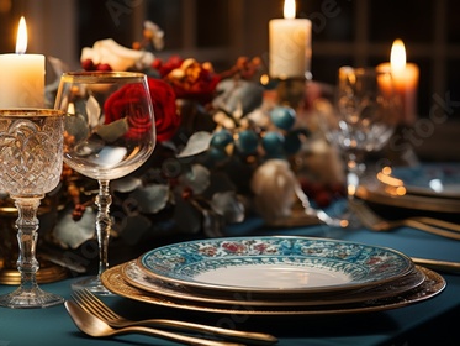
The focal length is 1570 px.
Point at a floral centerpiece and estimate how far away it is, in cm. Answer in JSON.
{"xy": [193, 148], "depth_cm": 165.9}
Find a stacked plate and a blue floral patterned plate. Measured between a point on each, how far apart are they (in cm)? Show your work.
Stacked plate: at (274, 276), depth ≈ 142.9 cm
Blue floral patterned plate: at (275, 263), depth ≈ 146.4 cm
Difference across the image ≈ 1.0 cm
Depth difference = 146.4 − 142.9 = 3.5 cm
Distance = √(difference across the image² + depth difference²) = √(1.0² + 3.5²) = 3.6 cm
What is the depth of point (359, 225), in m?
1.836
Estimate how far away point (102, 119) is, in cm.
141.0
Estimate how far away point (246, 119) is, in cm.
180.3
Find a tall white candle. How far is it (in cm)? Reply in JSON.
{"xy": [21, 75], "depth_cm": 150.5}
